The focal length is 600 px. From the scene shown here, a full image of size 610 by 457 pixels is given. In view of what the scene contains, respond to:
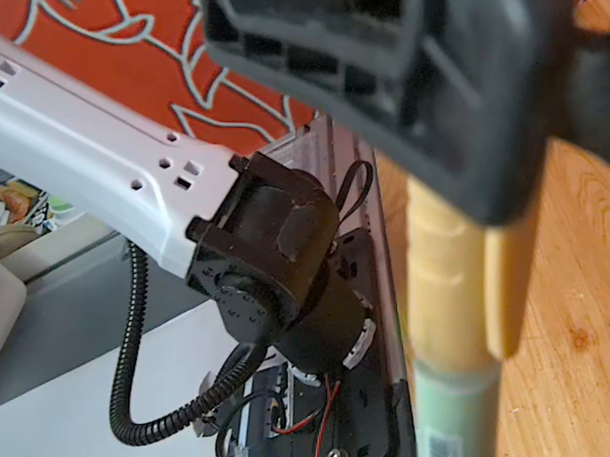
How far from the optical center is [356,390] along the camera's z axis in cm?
42.3

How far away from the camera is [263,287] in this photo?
0.37m

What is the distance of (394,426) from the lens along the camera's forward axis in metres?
0.39

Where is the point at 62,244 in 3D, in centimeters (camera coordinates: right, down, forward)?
(-27.1, 1.2, 81.3)

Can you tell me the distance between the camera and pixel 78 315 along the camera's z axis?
71.5 centimetres

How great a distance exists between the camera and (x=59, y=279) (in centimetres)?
79.9

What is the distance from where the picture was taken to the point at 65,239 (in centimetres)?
81.0

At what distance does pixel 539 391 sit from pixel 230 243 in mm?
198

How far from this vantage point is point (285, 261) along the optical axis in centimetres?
36.6

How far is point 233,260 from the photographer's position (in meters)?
0.36

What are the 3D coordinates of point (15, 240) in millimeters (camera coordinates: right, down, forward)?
(-323, 7, 819)

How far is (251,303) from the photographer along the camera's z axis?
0.38m

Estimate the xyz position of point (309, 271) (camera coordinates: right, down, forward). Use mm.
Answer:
(6, 23, 375)
